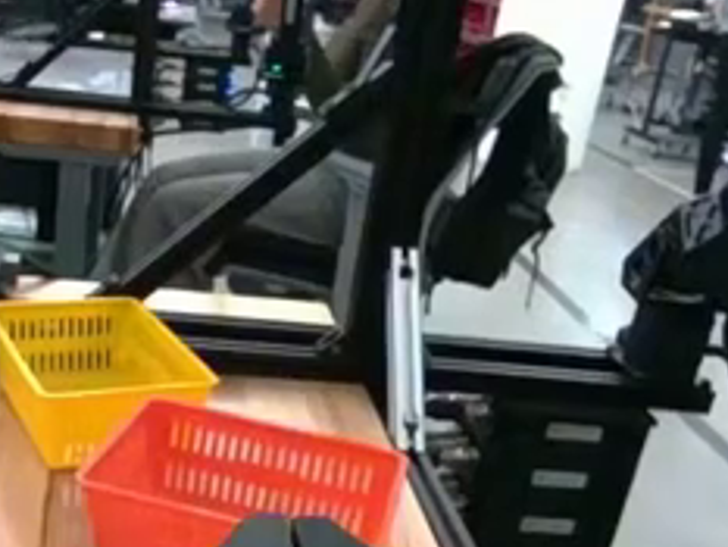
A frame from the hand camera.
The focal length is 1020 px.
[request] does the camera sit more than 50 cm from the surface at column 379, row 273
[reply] yep
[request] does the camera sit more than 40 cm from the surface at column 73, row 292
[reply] yep
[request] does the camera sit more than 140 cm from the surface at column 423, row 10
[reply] nope
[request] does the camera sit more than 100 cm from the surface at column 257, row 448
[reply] nope
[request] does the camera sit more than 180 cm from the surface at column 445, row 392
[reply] nope
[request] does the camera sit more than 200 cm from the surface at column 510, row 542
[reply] nope
